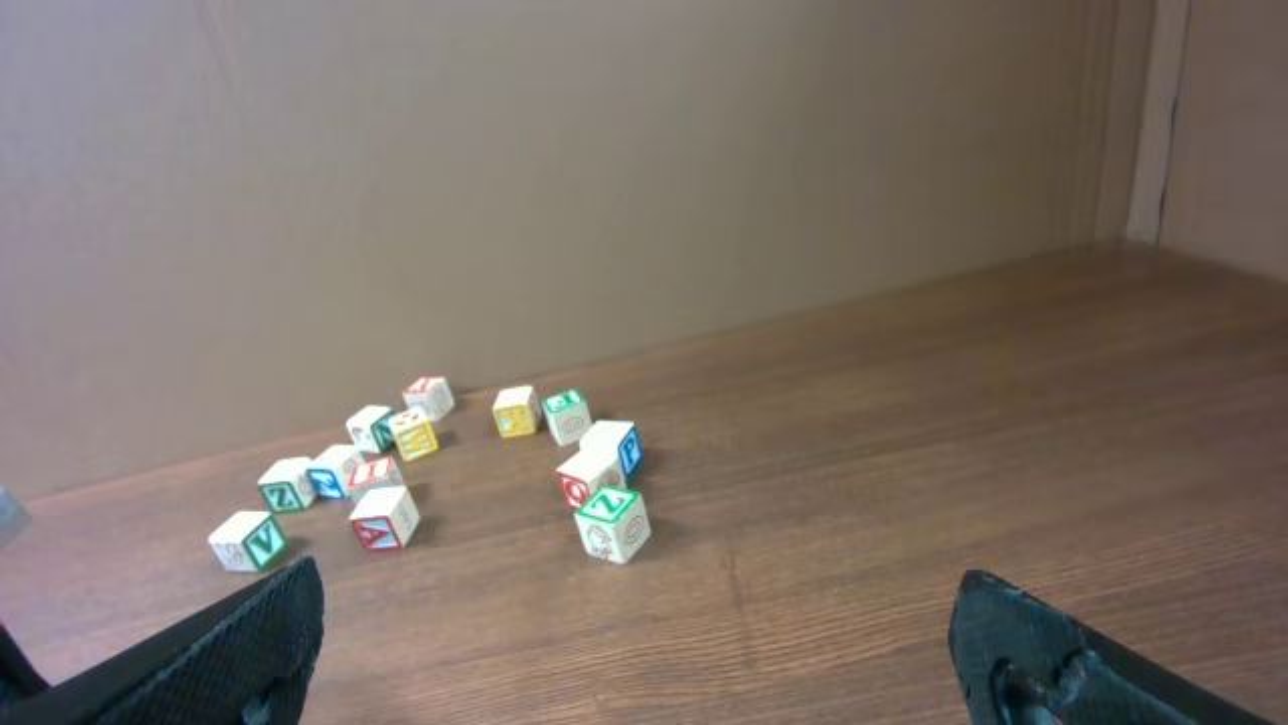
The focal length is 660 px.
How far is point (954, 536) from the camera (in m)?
0.35
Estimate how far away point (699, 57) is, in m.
0.54
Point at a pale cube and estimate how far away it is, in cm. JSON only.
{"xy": [614, 530], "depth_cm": 37.1}
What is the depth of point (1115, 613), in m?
0.28
